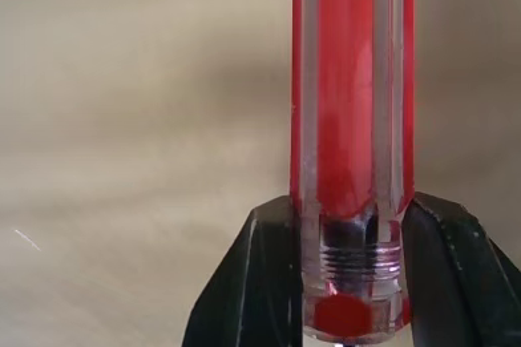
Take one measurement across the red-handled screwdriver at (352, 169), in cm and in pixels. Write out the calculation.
True span ≈ 2.3 cm
Opposite edges: (291, 169), (412, 169)
Span in pixels = 412 - 291 = 121 px
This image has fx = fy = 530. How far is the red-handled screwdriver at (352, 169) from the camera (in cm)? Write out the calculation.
Distance = focal length * true span / span in pixels = 530 * 2.3 / 121 = 10.1 cm
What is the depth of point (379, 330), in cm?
9.8
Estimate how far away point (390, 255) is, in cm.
9.7
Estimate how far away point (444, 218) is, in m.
0.084
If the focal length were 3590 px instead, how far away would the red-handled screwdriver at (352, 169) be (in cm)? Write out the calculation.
Distance = focal length * true span / span in pixels = 3590 * 2.3 / 121 = 68.2 cm
